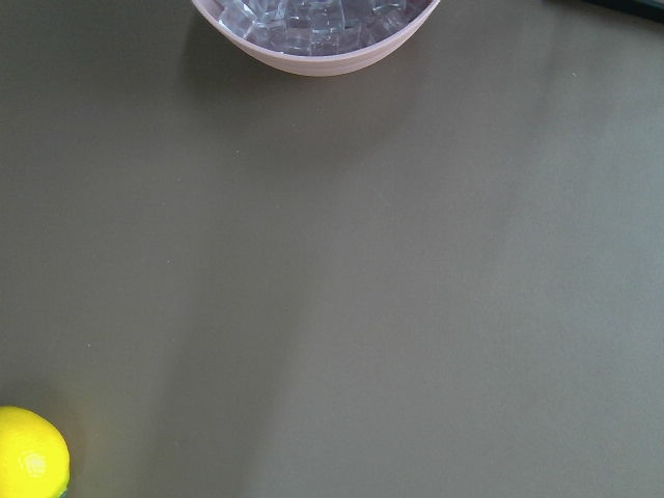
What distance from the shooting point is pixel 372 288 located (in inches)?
15.43

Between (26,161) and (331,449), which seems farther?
(26,161)

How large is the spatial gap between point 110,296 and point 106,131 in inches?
5.53

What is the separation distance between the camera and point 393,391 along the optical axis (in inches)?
15.18

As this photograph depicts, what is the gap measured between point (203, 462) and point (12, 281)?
220 mm

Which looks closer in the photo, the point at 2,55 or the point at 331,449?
the point at 331,449

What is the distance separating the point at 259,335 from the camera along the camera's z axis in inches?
15.46

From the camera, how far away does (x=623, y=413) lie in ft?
1.240

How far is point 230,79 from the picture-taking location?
16.07 inches

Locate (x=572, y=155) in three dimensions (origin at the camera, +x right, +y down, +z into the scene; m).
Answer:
(0.196, -0.076, 0.393)

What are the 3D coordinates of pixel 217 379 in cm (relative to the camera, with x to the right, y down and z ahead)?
(-9.5, 10.8, 39.2)

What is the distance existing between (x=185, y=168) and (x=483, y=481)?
351mm

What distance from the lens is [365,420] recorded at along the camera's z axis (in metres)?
0.385

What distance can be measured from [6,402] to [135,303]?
135 millimetres

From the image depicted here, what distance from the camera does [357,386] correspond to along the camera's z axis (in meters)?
0.387

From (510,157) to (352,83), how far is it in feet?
0.477

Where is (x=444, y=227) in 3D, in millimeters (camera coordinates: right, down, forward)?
(91, -16, 393)

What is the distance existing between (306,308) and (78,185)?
0.220 meters

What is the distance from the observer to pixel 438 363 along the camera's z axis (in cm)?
38.6

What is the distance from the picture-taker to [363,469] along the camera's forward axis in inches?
15.04
